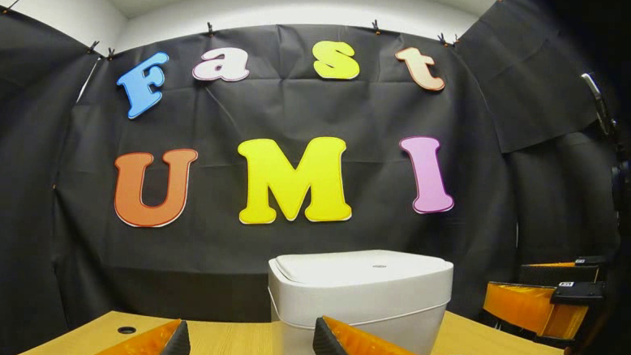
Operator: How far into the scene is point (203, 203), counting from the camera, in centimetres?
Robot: It's roughly 70.9 centimetres from the lens.
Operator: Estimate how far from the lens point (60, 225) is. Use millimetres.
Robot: The camera is 540 millimetres from point (60, 225).
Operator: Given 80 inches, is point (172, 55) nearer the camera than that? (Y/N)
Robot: Y.
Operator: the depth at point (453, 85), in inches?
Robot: That's 35.6 inches.
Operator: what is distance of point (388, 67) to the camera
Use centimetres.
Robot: 99.1 centimetres from the camera.
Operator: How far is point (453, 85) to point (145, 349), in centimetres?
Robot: Looks like 119.3 centimetres.
